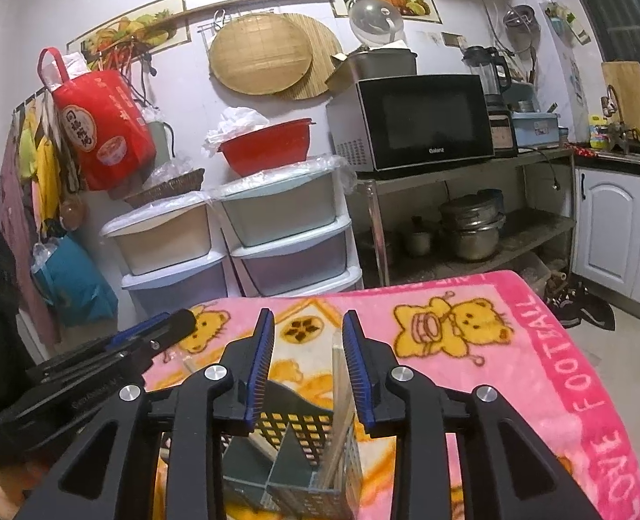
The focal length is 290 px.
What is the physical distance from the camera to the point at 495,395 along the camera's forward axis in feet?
0.226

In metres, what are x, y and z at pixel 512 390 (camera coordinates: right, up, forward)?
(0.258, -0.175, 0.290)

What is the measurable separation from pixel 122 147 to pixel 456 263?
3.886 feet

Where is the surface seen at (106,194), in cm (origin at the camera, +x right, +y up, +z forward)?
(-80.5, 24.1, 84.4)

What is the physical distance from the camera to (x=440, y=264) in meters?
0.968

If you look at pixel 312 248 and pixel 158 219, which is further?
pixel 312 248

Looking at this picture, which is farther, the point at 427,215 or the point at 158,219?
the point at 427,215

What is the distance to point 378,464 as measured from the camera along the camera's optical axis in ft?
0.840

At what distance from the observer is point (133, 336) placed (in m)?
0.140

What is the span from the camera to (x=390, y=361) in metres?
0.093

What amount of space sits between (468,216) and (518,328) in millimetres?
569

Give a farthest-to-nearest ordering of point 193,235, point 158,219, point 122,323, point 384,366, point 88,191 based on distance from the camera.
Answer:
point 122,323
point 88,191
point 193,235
point 158,219
point 384,366

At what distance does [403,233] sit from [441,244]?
162mm

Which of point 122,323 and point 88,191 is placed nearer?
point 88,191

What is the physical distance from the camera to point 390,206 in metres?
1.155

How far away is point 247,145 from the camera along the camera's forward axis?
68.7 centimetres

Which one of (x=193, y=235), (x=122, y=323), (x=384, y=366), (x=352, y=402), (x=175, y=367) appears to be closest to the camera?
(x=384, y=366)

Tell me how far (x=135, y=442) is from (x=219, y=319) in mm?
633

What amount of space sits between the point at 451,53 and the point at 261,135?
1.109 m

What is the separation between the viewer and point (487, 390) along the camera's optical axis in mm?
71

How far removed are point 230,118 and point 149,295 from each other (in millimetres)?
590

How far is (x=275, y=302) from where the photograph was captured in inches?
27.05

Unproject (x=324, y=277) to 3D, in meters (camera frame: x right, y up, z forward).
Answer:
(0.014, -0.049, 0.833)
